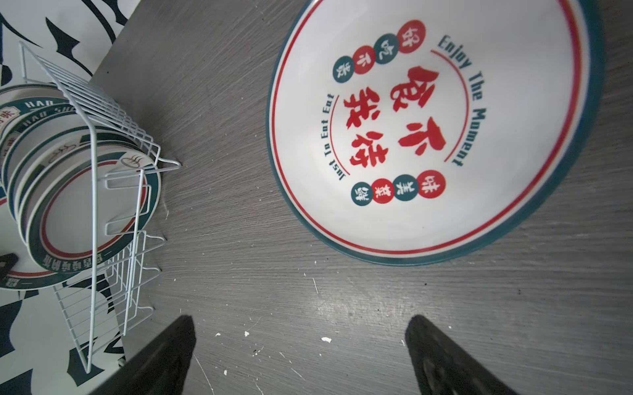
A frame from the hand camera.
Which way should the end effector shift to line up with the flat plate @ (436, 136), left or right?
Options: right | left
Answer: right
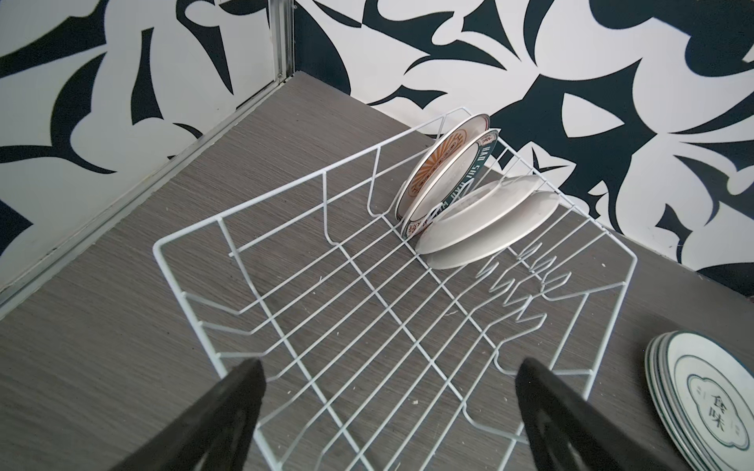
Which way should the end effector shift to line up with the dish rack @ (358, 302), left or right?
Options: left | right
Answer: left
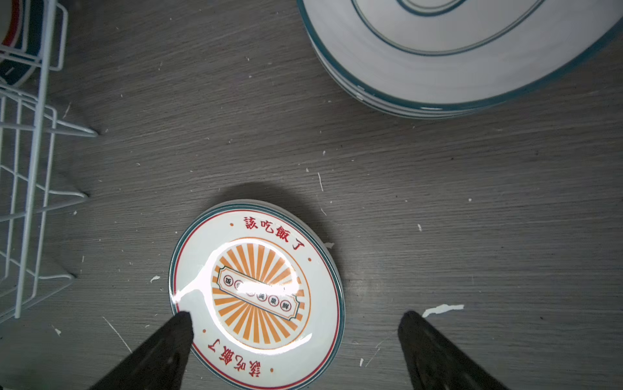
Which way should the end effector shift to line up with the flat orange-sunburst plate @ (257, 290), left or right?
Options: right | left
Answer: left
